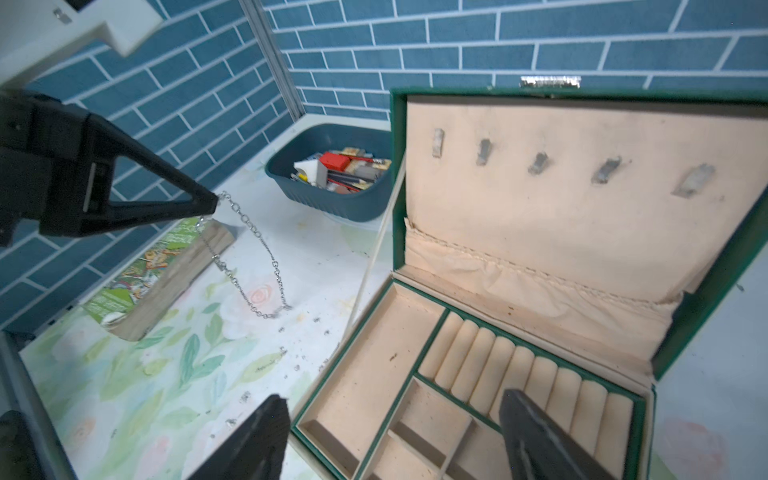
- Current distance from fingertips to the box at <585, 252>, in inches?
= 7.8
